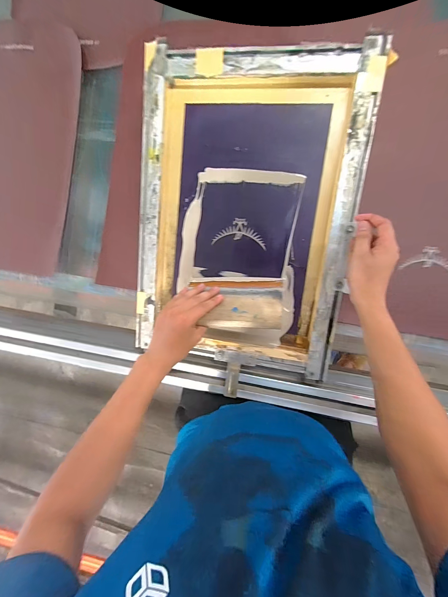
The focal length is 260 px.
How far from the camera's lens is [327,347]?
19.14 inches

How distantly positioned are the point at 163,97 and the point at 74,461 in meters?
0.593

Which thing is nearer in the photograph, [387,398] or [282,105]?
[387,398]

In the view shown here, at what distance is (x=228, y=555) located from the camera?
20.3 centimetres

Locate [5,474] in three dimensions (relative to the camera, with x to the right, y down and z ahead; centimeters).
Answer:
(-117.7, 95.0, 141.4)

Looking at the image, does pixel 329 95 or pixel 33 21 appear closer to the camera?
pixel 329 95

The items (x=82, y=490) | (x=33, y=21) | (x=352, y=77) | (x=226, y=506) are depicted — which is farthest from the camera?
(x=33, y=21)

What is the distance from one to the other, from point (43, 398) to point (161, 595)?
1.643 m

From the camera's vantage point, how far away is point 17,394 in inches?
59.31

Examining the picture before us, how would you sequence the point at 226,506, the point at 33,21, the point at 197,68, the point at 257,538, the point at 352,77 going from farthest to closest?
the point at 33,21
the point at 197,68
the point at 352,77
the point at 226,506
the point at 257,538

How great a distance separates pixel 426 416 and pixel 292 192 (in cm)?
38.5

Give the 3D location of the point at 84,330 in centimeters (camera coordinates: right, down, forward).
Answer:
(-34.6, 8.0, 64.9)

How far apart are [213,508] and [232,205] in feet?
1.481

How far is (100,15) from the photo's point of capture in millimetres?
582

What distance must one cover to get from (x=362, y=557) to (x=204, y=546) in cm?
12.4

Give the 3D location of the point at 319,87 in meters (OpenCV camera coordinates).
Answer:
(0.155, -0.344, 0.427)

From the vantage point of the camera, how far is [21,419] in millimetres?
1475

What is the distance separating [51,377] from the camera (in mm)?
1433

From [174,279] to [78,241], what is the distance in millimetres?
261

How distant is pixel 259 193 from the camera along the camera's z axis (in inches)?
19.06

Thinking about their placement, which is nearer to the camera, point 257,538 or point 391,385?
point 257,538

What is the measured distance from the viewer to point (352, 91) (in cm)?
41.0

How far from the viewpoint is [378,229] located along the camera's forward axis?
1.284ft
